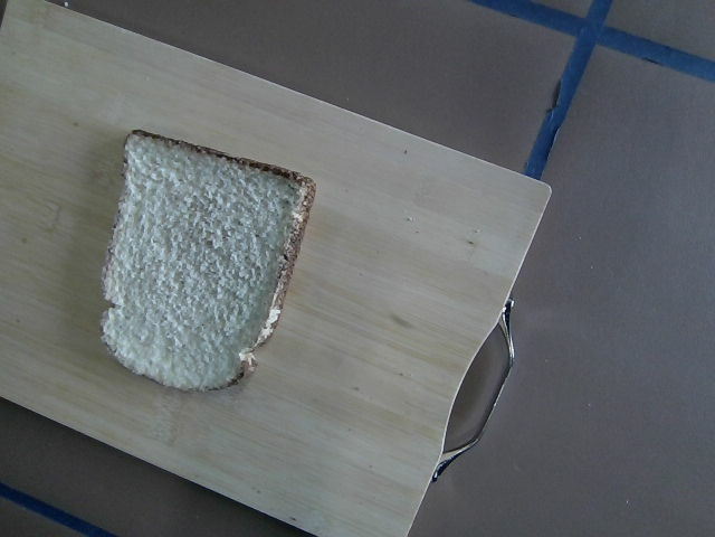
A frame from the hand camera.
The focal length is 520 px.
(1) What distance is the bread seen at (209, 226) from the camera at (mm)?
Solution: 308 millimeters
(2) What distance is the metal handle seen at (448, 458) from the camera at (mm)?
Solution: 315 millimeters
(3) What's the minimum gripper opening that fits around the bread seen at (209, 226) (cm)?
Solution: 11.0 centimeters
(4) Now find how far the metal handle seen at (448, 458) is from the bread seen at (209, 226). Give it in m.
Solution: 0.201 meters
